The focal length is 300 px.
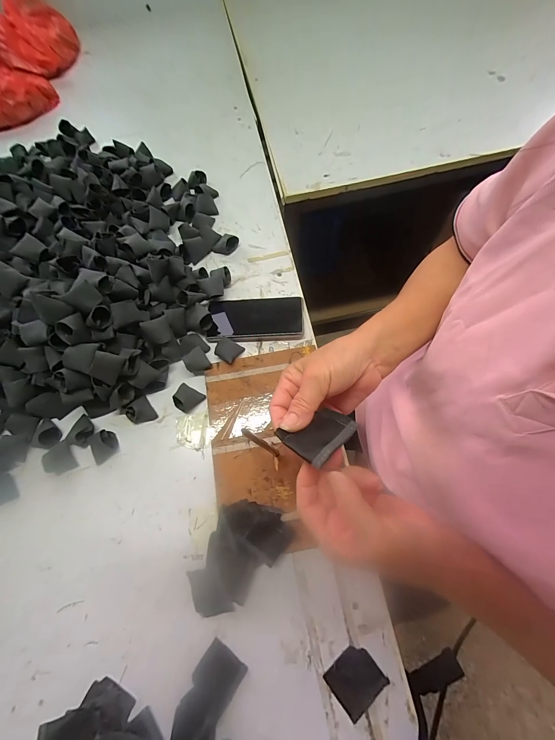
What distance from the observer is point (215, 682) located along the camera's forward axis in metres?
0.336

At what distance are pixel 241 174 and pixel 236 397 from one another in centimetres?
49.2

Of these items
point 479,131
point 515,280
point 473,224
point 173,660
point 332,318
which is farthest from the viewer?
point 332,318

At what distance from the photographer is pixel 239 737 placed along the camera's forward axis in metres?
0.318

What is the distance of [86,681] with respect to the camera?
1.133 feet

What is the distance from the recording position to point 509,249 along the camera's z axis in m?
0.223

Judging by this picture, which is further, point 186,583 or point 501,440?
point 186,583

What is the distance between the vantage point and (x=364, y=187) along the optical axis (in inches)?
24.10

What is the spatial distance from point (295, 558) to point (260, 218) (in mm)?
572

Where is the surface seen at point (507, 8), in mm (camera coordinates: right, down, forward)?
(571, -895, 736)

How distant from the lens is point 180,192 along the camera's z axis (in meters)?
0.602

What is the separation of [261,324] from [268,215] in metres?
0.238

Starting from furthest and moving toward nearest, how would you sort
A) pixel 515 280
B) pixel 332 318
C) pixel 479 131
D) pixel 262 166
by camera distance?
pixel 332 318 → pixel 479 131 → pixel 262 166 → pixel 515 280

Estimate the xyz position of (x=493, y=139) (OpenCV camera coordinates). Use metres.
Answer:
(0.596, -0.636, 0.820)

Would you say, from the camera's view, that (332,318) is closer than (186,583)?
No

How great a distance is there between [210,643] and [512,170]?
0.562 meters

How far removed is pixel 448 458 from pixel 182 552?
1.112 ft

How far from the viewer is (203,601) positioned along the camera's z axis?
0.364 metres

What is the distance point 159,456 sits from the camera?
43.1cm

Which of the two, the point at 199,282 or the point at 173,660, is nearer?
the point at 173,660

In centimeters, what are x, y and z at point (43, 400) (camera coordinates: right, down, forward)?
(-35.8, 4.7, 45.3)

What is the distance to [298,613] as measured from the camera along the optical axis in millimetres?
358

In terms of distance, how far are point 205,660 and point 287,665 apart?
0.313ft
